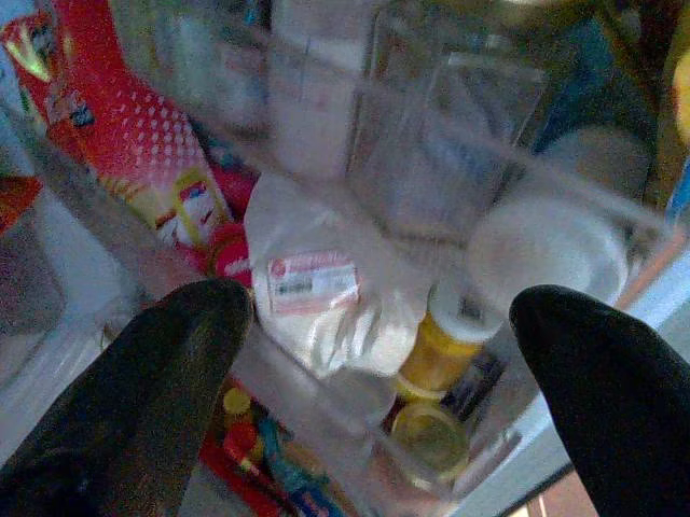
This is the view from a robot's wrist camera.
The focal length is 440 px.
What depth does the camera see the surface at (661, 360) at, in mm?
65 millimetres.

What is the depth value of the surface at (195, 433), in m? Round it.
0.08 metres.

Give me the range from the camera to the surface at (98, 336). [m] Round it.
0.64 metres.

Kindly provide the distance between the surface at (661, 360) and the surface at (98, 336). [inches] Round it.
28 inches.

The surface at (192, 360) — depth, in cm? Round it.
7 centimetres.

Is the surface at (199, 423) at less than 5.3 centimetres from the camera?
No.

